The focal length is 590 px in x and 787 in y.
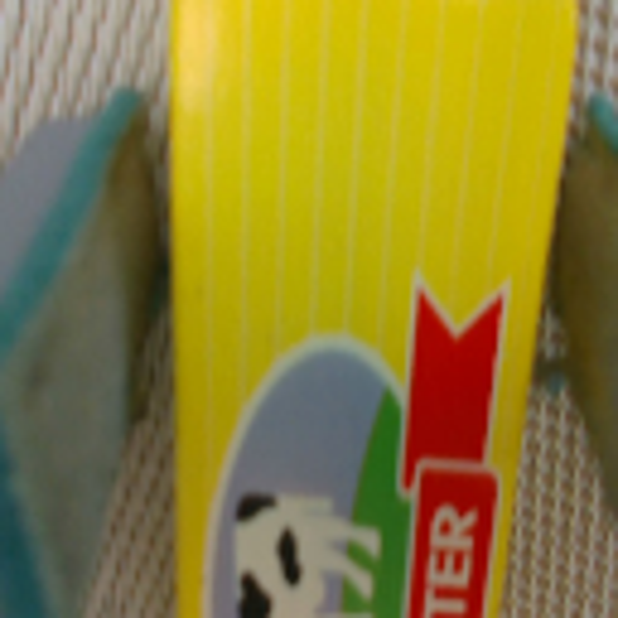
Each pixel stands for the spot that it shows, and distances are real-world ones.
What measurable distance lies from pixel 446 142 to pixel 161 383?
32mm

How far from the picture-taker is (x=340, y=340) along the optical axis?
4.5cm

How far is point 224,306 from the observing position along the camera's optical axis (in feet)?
0.144

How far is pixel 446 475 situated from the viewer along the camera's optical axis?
0.154 ft

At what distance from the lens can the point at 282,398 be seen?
1.79 inches

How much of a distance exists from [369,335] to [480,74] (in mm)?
16

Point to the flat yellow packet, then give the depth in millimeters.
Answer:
(364, 219), 43 millimeters

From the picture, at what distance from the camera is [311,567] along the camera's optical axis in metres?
0.048

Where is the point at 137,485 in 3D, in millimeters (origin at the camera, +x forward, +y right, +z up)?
(60, -17, -13)

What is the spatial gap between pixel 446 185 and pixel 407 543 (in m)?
0.022

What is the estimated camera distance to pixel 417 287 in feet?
0.144

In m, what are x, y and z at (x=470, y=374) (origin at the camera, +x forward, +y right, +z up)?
(0.045, 0.012, -0.003)

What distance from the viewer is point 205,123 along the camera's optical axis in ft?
0.135

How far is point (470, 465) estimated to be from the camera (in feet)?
0.154
